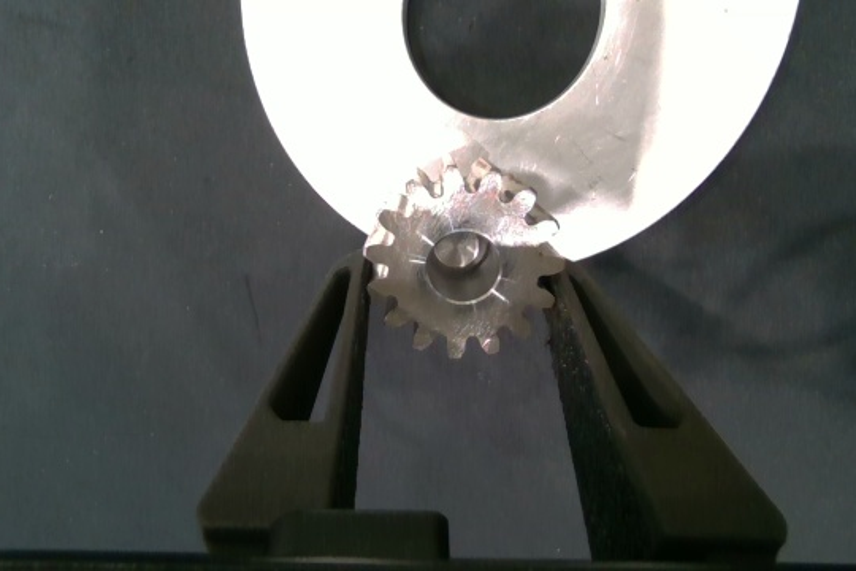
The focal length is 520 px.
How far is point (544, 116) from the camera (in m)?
0.142
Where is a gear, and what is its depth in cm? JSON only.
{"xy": [460, 252], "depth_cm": 11.3}
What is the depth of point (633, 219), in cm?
15.0
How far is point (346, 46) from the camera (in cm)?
14.0
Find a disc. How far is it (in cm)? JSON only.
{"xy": [614, 151], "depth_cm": 14.3}
